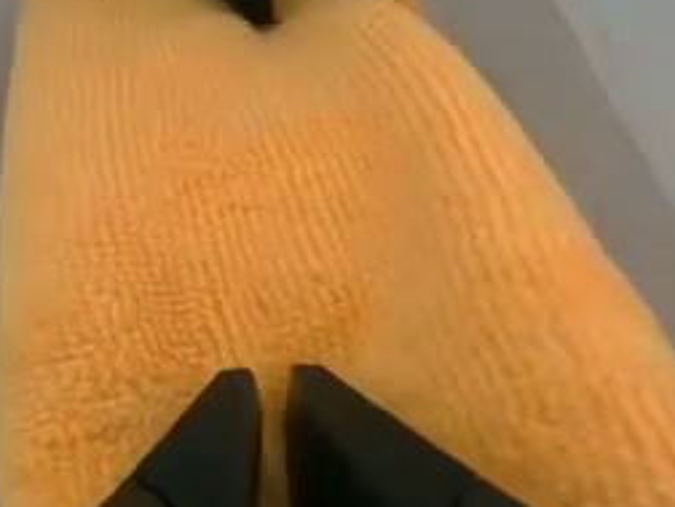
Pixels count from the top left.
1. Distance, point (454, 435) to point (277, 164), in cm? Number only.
5.3
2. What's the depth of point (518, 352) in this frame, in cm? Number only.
10.5
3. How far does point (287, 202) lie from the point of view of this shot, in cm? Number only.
13.1
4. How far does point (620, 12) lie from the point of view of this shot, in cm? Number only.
19.3
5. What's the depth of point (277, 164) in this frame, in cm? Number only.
13.6
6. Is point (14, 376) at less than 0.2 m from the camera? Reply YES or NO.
YES.
